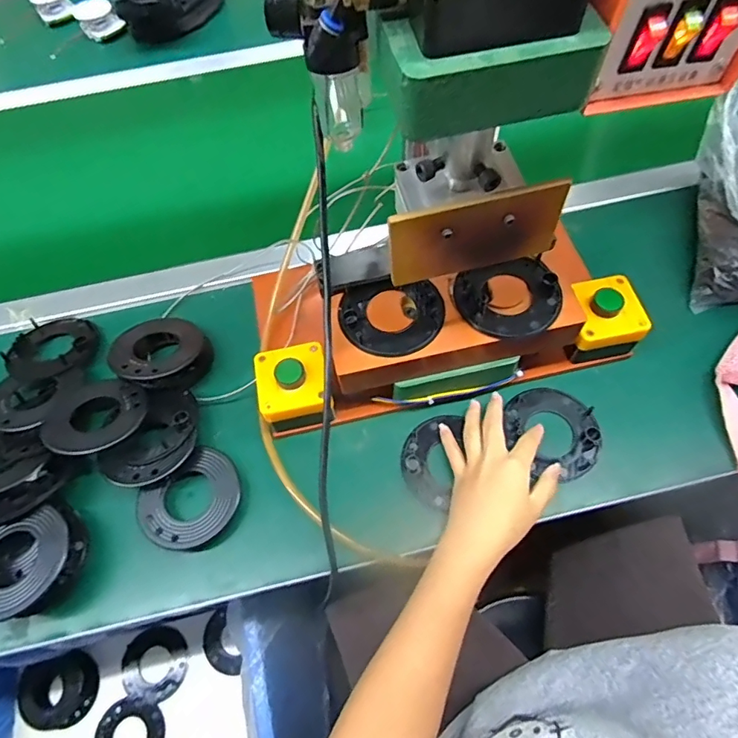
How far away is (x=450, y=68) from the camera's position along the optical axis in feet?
0.711

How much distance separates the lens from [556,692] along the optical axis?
391 millimetres

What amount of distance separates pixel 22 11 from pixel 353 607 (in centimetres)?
118.8

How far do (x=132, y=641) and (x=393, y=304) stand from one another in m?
0.650

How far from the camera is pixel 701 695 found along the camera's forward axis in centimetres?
28.6

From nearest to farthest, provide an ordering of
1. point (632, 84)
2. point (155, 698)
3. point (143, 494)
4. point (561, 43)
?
point (561, 43), point (632, 84), point (143, 494), point (155, 698)

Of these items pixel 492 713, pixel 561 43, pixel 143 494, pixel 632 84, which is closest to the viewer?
pixel 561 43

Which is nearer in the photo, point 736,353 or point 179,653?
point 736,353

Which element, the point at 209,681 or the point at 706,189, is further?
the point at 209,681

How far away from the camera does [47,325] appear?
1.901 feet

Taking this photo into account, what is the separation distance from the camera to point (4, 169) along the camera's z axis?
99.2 cm

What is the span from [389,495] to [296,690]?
1.009ft

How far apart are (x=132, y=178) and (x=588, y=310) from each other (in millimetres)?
1026

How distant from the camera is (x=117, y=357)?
504 millimetres

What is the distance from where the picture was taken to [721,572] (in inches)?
29.78

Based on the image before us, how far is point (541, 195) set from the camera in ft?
1.025

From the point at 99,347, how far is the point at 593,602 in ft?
2.131

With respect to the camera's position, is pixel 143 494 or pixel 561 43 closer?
pixel 561 43

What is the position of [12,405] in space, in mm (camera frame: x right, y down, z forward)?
(-368, 38, 504)

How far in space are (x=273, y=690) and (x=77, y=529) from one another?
28.7 centimetres

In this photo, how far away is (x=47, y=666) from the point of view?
27.41 inches

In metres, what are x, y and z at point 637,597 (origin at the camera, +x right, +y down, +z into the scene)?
(0.310, 0.263, 0.564)

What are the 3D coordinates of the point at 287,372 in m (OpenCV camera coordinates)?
(-0.077, 0.003, 0.461)
